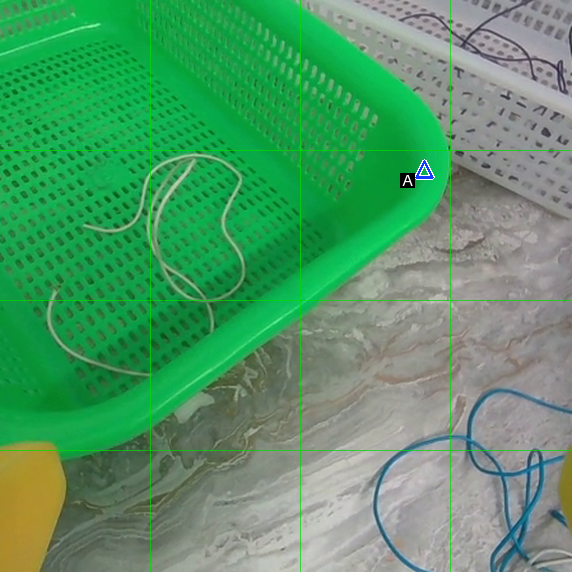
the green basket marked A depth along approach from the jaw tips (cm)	17.5
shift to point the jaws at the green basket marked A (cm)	right 5.6, up 1.7
